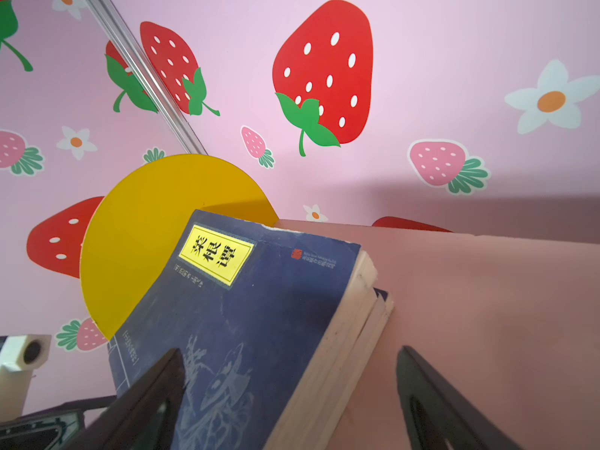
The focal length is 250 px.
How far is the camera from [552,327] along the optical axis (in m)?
0.116

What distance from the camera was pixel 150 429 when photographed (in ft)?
0.255

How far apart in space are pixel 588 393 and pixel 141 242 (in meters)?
0.278

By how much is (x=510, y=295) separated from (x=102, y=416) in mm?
172

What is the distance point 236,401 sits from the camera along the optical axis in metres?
0.112

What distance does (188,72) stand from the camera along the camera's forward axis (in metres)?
0.512

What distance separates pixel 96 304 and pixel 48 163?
0.453 meters

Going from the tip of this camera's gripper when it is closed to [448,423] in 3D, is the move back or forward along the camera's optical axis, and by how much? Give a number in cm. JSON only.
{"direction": "back", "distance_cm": 2.7}

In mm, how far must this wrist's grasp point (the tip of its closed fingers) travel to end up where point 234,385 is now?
40

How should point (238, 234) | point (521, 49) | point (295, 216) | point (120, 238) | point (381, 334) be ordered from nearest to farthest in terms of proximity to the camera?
point (381, 334) → point (238, 234) → point (120, 238) → point (521, 49) → point (295, 216)

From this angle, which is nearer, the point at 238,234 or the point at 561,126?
the point at 238,234

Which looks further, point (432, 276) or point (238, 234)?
point (238, 234)

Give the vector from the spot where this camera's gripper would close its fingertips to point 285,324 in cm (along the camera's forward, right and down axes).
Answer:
(2.8, -0.2, -0.3)

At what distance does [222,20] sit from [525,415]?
518 millimetres

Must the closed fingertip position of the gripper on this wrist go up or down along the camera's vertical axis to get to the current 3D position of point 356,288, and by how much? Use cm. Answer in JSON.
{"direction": "up", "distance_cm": 2.0}

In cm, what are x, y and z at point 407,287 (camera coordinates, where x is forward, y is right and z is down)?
(16.2, 6.7, 3.7)

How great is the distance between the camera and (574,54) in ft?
0.723

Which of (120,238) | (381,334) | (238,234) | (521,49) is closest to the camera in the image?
(381,334)

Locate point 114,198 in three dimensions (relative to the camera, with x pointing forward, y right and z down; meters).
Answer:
(0.206, -0.157, -0.021)

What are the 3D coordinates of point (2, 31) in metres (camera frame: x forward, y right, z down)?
(0.421, -0.531, -0.323)

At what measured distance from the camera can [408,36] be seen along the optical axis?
274 mm

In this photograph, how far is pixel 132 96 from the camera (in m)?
0.563

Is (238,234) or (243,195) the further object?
(243,195)

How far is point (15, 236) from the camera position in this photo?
0.441 meters

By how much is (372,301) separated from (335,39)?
317mm

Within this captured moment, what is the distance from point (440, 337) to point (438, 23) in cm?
27.9

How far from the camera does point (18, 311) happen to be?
44.7 cm
